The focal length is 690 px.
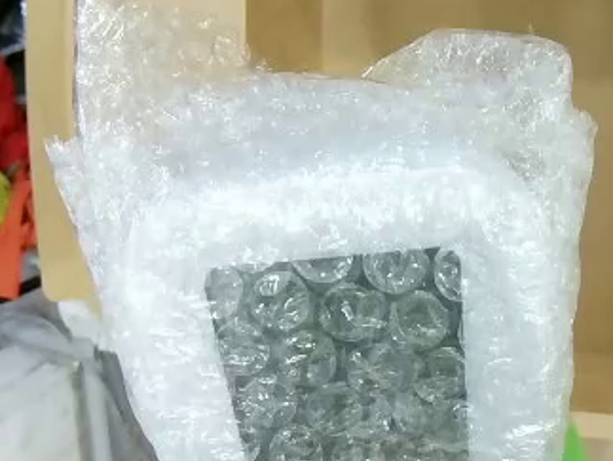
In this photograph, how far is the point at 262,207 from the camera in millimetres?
96

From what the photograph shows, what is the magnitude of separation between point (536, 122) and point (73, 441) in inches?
71.13

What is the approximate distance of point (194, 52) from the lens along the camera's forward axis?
0.402ft

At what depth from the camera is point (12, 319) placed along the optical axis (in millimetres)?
1757

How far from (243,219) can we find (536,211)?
0.042 m

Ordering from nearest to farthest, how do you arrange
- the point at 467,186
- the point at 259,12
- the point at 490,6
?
1. the point at 467,186
2. the point at 259,12
3. the point at 490,6

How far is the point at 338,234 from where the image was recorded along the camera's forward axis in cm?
9.7

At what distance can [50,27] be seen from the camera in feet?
1.294

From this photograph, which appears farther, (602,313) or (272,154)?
(602,313)

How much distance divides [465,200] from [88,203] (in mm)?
58

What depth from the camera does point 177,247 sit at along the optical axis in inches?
3.89

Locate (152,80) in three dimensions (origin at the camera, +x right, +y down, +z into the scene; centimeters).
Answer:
(-2.6, -2.5, 11.3)

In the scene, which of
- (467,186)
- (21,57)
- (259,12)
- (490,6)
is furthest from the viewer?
(21,57)

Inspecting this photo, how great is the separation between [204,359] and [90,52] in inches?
2.22

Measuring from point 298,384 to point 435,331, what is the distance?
0.023 meters

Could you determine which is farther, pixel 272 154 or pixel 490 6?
pixel 490 6

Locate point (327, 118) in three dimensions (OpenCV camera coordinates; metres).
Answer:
(0.003, -0.017, 0.104)

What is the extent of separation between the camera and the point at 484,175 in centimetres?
9.4

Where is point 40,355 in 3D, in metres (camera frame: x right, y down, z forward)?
(-0.715, 0.328, 1.737)

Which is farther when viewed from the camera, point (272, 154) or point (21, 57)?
point (21, 57)

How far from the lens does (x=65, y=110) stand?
40.2 centimetres

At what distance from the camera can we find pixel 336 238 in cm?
9.7

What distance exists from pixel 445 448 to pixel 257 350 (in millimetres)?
35
